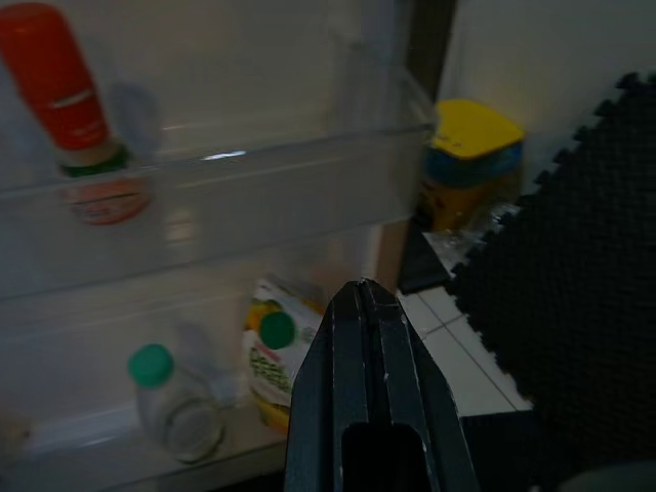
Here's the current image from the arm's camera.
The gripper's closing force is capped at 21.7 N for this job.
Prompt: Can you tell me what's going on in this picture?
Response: A dark gripper points toward the door shelves of what looks like a fridge, holding a red bottle, a clear bottle and a carton, with black interlocking foam mats off to the right.

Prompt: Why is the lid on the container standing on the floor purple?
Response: It isn't purple; that lid is yellow.

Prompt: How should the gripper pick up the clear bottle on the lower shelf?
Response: Gently, around its body, keeping it upright

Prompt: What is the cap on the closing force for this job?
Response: The closing force is capped at 21.7 N.

Prompt: Which has the larger depth value, the carton near 275,354 or the point at 452,303? Answer in a sentence.
Response: That's the point at 452,303.

